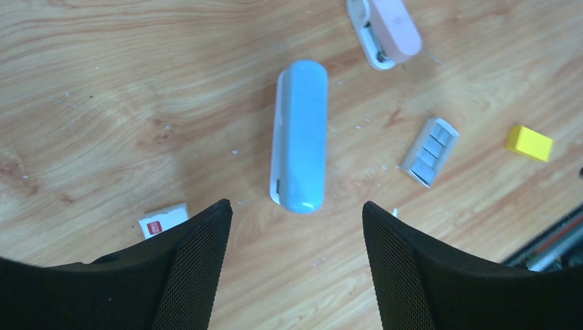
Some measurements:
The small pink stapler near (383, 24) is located 155 mm from the end effector's fingertips.
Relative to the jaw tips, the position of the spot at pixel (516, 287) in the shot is lower.
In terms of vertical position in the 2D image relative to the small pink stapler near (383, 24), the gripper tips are further down.
